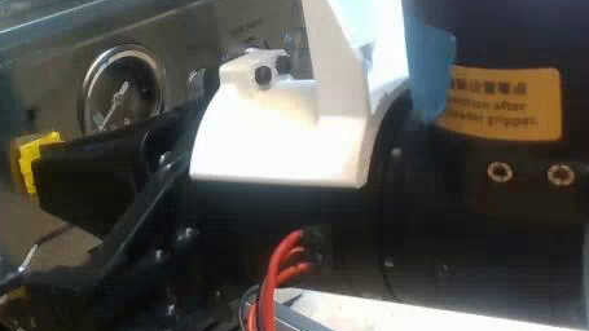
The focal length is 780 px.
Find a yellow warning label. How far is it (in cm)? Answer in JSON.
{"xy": [500, 104], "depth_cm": 16.0}
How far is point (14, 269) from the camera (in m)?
0.304
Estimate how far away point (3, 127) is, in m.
0.278
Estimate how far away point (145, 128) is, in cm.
24.7
